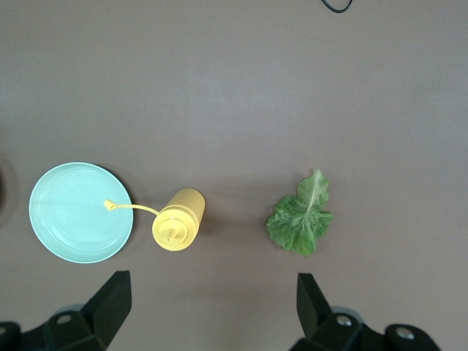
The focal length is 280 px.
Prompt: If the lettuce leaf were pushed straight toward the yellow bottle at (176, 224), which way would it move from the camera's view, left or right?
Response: left

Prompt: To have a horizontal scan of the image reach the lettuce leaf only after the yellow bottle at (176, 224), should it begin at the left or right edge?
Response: left

